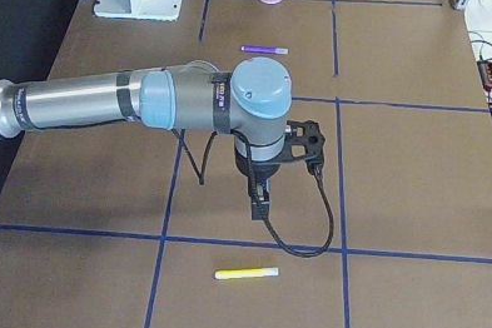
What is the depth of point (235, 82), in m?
0.57
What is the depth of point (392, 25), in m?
1.40
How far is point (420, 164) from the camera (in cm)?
112.7
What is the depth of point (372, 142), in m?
1.17
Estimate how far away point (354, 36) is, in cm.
137.4
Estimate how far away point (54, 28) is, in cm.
152.1
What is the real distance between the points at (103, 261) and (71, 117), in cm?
41.7
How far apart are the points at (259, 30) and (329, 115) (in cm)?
35.8
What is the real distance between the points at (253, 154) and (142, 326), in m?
0.50
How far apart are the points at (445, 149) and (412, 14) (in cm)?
48.4
